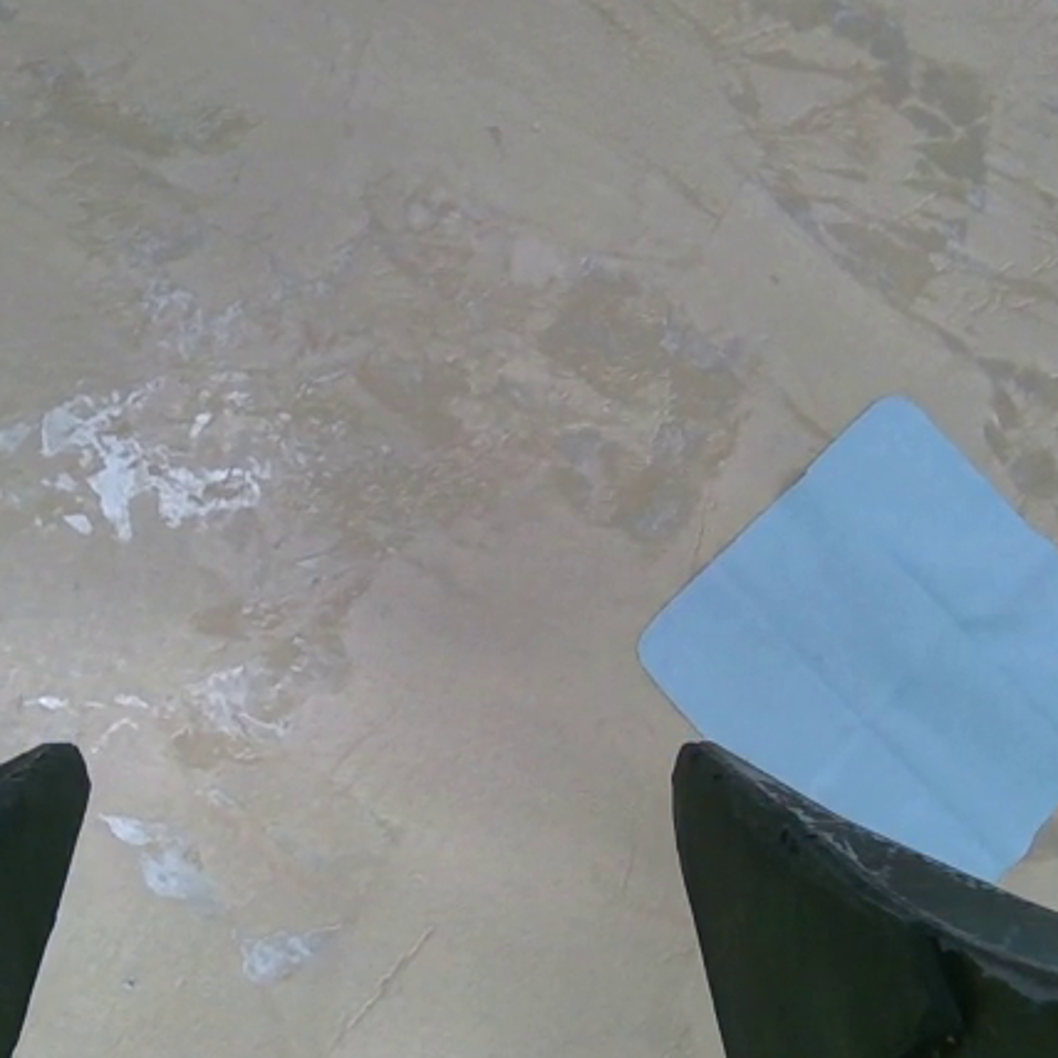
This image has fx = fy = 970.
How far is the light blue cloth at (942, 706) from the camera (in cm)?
31.6
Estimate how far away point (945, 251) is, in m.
0.340
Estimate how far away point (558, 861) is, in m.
0.288
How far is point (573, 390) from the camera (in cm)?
31.2
